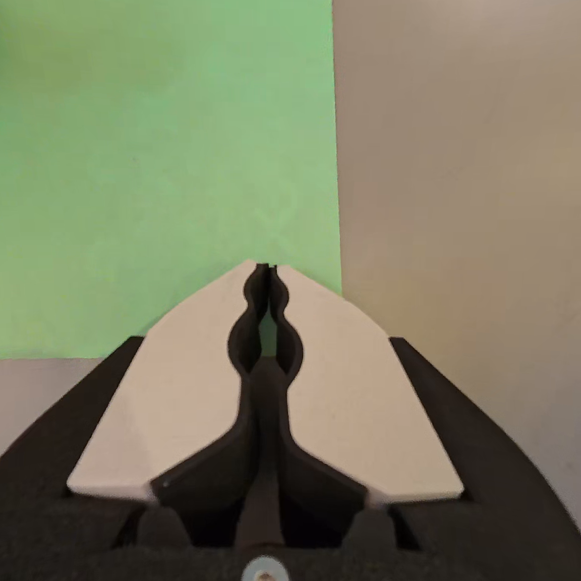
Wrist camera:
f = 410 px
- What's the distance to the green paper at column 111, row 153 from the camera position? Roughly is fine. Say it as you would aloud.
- six inches
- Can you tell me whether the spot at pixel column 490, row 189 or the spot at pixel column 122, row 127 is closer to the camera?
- the spot at pixel column 122, row 127
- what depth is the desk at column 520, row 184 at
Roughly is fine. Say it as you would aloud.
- seven inches
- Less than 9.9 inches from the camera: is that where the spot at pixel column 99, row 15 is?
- yes
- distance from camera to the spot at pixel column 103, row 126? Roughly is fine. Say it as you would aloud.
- six inches
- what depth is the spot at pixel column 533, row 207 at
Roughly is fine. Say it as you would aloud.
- seven inches
